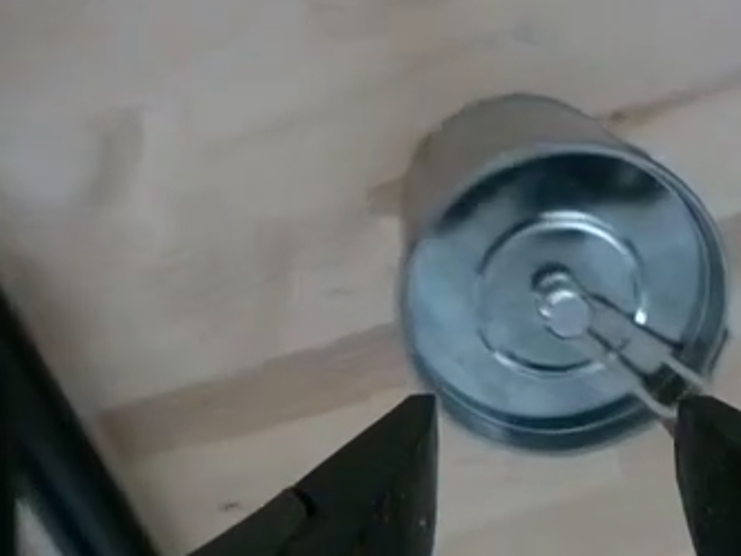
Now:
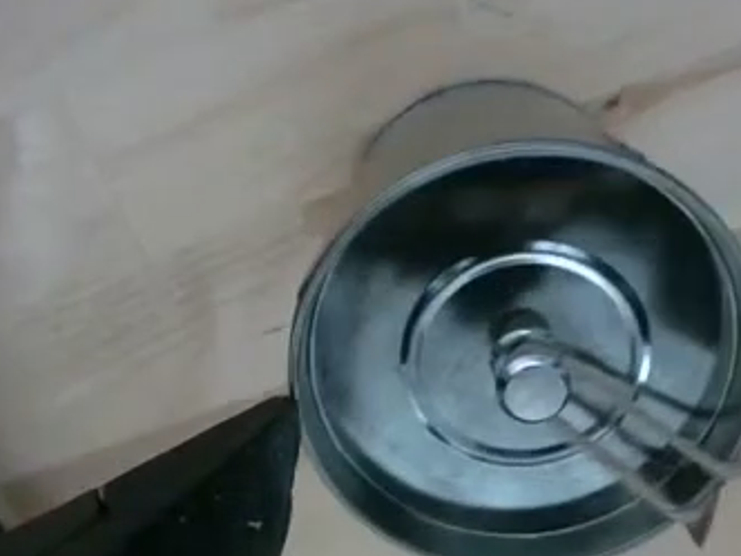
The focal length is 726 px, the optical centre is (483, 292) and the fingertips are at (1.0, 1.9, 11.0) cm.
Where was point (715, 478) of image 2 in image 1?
[690, 388]
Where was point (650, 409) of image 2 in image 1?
[644, 341]
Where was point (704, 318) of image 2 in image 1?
[686, 272]
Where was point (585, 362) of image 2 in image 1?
[600, 303]
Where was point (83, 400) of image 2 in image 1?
[179, 344]
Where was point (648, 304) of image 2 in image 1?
[646, 261]
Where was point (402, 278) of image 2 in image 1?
[474, 237]
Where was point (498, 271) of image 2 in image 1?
[541, 234]
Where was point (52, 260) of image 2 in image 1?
[164, 228]
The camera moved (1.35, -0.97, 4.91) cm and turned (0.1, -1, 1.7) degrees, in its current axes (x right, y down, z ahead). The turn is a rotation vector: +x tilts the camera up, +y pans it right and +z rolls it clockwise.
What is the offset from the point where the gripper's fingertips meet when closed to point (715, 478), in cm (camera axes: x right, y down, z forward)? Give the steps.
In image 1: (690, 388)
Lens distortion: small
With the camera's turn undone = (690, 388) rotated by (-0.1, 1, -1.7) degrees = (707, 383)
Disparity in y = 383 - 478 = -95 px
Pixels from centre = 383 - 292 = 91 px
Depth = (focal length * move down - pixels from centre * move ahead) / disparity = (726 * (-0.97) - 91 * 4.91) / (-95) = (-704.22 - 446.81) / (-95) = -1151.03 / (-95) = 12.1 cm
Right of the camera = (x - centre x) * depth / focal length = (715 - 483) * 12.1 / 726 = 3.9 cm
Down from the camera = (y - centre y) * depth / focal length = (478 - 292) * 12.1 / 726 = 3.1 cm
From the fingertips = (right, down, depth) - fingertips = (3.9, 3.1, 12.1) - (1.0, 1.9, 11.0) = (2.9, 1.2, 1.1) cm
Would closing now pinch that exact spot? maybe
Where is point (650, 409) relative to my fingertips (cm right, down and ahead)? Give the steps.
In image 1: (644, 341)
Lens distortion: small
With the camera's turn undone = (644, 341) rotated by (-0.1, 1, -1.7) degrees = (659, 337)
Disparity in y = 337 - 409 = -72 px
Pixels from centre = 337 - 292 = 45 px
Depth = (focal length * move down - pixels from centre * move ahead) / disparity = (726 * (-0.97) - 45 * 4.91) / (-72) = (-704.22 - 220.95) / (-72) = -925.17 / (-72) = 12.8 cm
Right of the camera = (x - centre x) * depth / focal length = (650 - 483) * 12.8 / 726 = 2.9 cm
Down from the camera = (y - centre y) * depth / focal length = (409 - 292) * 12.8 / 726 = 2.1 cm
From the fingertips = (right, down, depth) - fingertips = (2.9, 2.1, 12.8) - (1.0, 1.9, 11.0) = (1.9, 0.2, 1.8) cm
Would closing now pinch that exact spot? no
